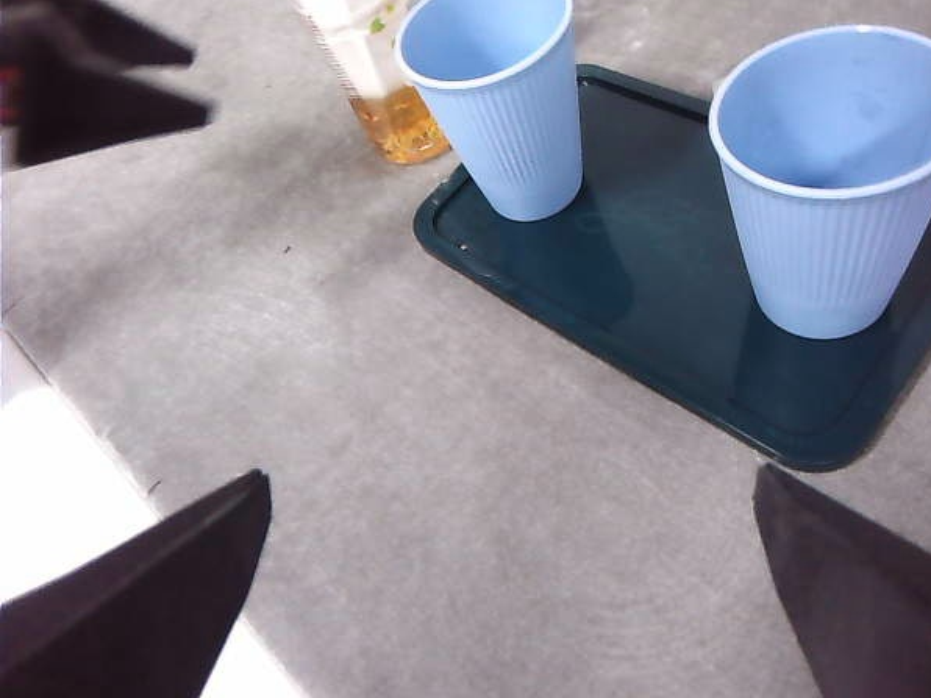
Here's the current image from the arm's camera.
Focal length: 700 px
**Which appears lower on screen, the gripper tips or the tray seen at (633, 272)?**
The gripper tips are lower in the image.

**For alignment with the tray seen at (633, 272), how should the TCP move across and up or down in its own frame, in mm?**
The alignment correction needed for the tray seen at (633, 272) in gripper coordinates is 61 mm right and 34 mm down.

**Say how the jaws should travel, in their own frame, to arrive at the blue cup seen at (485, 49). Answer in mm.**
Shift 14 mm left, 71 mm up and 288 mm forward.

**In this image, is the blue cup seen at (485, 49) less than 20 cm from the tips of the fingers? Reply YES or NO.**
NO

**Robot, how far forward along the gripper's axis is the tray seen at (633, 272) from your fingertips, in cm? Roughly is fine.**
About 24 cm, forward only.

